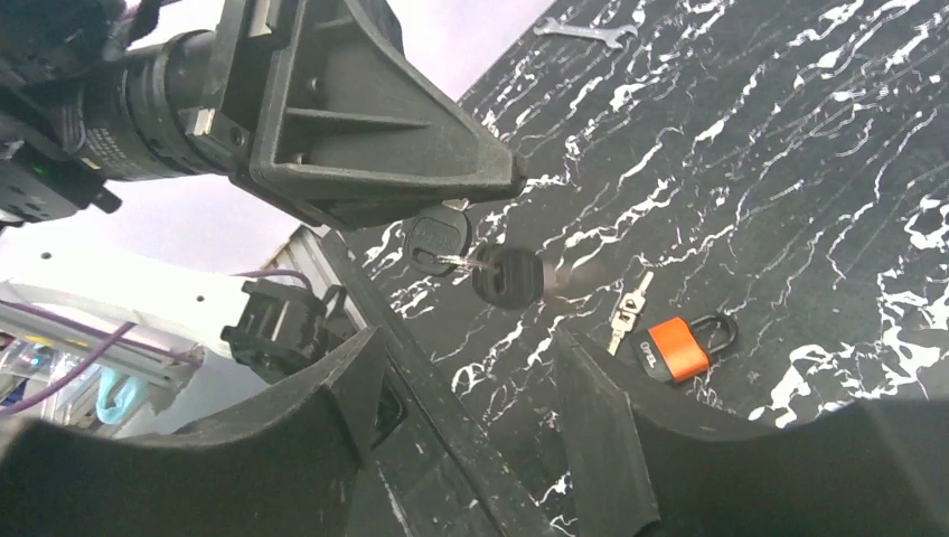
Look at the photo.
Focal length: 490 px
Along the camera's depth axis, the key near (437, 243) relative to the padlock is closer.
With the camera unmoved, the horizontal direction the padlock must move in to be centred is left.
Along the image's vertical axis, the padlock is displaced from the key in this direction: down.
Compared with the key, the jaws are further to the right in the image.
